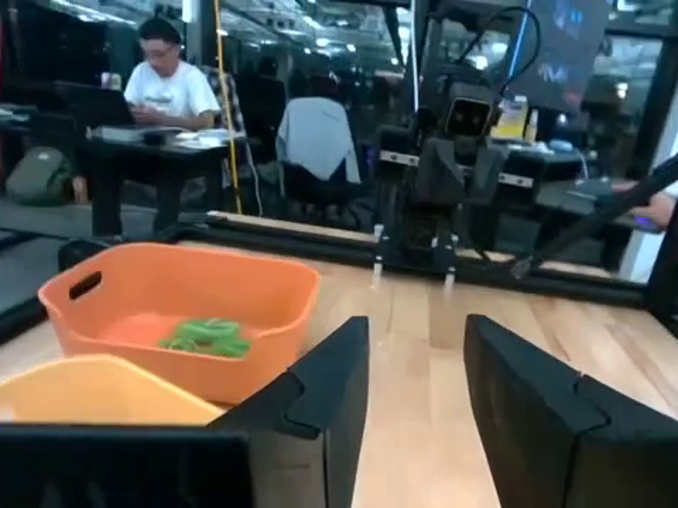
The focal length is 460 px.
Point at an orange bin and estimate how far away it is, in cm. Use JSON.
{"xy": [144, 287], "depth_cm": 46.1}
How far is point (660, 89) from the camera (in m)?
3.700
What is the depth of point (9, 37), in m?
3.500
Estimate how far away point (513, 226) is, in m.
1.168
